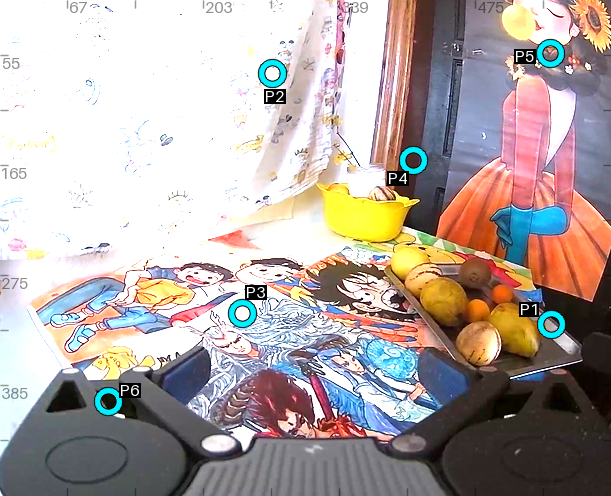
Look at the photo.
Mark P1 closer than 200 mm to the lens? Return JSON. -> {"value": false}
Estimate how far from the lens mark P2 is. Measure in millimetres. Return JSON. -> {"value_mm": 451}
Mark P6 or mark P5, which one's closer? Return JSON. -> {"value": "mark P6"}
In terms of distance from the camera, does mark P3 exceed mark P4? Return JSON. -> {"value": false}
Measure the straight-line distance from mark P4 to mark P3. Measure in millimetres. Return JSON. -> {"value_mm": 816}
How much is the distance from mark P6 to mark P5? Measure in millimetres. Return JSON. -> {"value_mm": 1182}
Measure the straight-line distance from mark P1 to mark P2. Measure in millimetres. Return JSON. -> {"value_mm": 548}
